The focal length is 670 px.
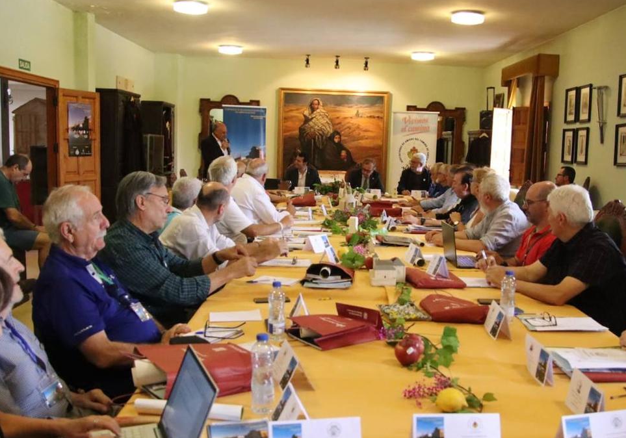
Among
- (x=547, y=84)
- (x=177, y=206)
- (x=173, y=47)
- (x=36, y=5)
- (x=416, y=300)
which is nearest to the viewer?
(x=416, y=300)

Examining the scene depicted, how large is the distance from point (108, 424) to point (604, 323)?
2399 millimetres

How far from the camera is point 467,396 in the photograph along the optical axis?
1.85 meters

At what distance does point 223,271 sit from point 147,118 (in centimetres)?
855

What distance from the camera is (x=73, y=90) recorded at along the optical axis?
8.30 metres

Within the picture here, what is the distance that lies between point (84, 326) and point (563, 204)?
2246 mm

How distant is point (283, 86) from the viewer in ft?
42.8

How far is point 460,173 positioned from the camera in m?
6.87

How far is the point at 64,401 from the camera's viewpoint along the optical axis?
7.23 ft

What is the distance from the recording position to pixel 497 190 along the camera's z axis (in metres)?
5.03

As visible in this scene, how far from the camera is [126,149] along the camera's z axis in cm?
998

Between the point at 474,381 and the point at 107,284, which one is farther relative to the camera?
the point at 107,284

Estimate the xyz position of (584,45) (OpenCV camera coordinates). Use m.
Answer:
(3.35, -2.14, 8.25)

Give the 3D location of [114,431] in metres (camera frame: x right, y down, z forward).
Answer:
(-0.49, 0.53, 1.67)

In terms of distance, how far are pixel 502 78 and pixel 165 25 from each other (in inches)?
205

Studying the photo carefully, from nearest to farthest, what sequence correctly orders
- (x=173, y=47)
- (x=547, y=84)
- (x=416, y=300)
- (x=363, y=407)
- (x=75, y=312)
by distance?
(x=363, y=407)
(x=75, y=312)
(x=416, y=300)
(x=547, y=84)
(x=173, y=47)

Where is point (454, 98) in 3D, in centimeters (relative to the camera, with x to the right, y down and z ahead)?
(277, -237, 1321)

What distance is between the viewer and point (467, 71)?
13137 mm

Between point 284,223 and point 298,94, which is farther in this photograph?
point 298,94

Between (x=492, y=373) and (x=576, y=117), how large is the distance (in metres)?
7.06

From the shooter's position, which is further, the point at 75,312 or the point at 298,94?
the point at 298,94

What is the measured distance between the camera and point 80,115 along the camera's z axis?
8.47 meters

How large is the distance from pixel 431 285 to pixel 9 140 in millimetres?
10677
